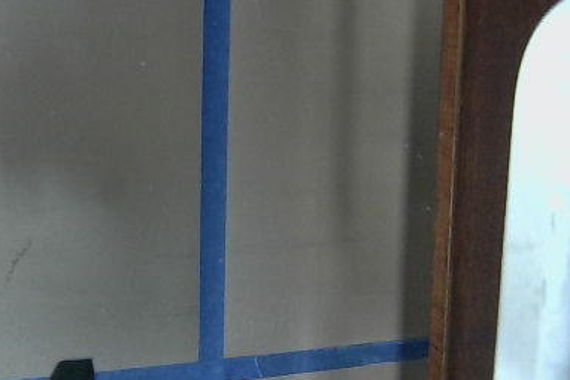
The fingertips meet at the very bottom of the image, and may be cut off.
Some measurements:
1. how far left-right is the white handle at <552, 212> relative to the hand
In cm, please.
right: 4.8
